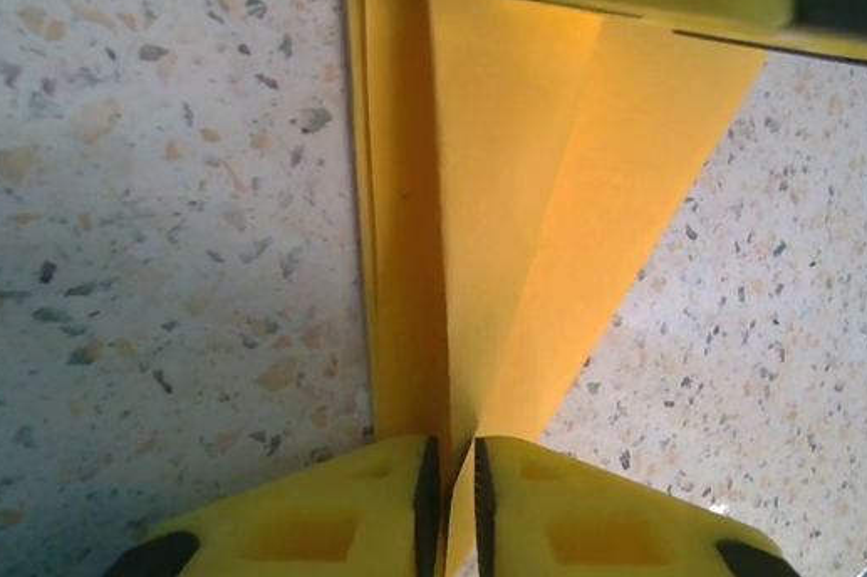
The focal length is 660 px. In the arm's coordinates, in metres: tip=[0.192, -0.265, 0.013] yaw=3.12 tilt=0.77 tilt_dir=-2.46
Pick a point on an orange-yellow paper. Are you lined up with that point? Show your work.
Orange-yellow paper: at (537, 136)
Spot straight below the gripper: (448, 463)
Error right in the image ~ 0.014 m
Error up in the image ~ 0.048 m
Image right, in the arm's axes = (cos(yaw), sin(yaw)) = (cos(3.12), sin(3.12)) = (-1.000, 0.022)
Image up, in the arm's axes = (-sin(yaw), cos(yaw)) = (-0.022, -1.000)
Move = error right * image right + error up * image up = 0.014 * (-1.000, 0.022) + 0.048 * (-0.022, -1.000) = (-0.015, -0.048) m
New position = tip + move = (0.192, -0.265) + (-0.015, -0.048) = (0.177, -0.313) m
Length of the move = sqrt((-0.015)**2 + (-0.048)**2) = 0.050 m
Lined up (within 0.02 m)? 0.050 >= 0.02, so no
